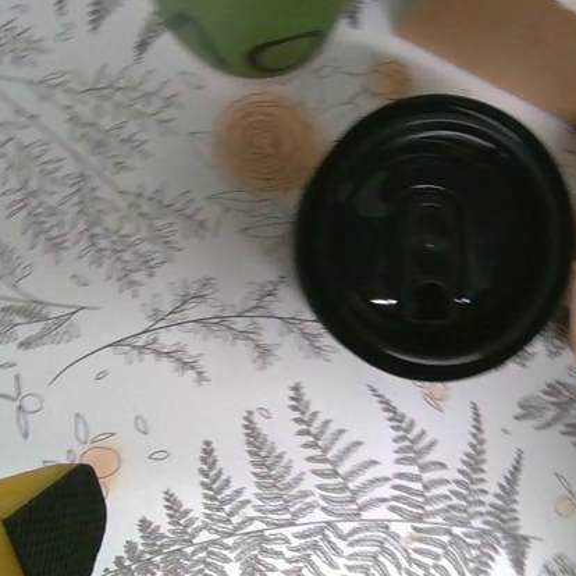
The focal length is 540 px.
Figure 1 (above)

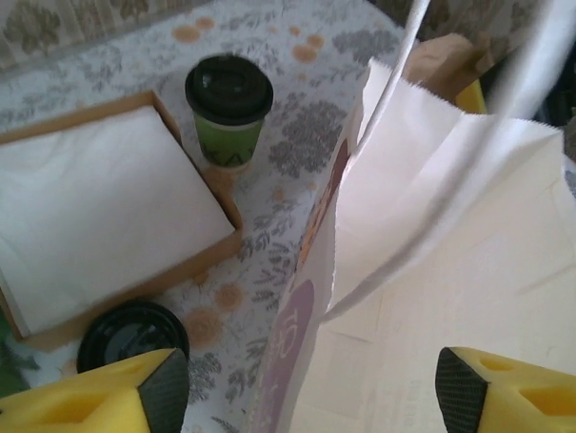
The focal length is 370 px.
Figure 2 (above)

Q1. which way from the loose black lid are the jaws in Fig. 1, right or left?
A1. Left

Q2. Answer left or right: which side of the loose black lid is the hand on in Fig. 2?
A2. Right

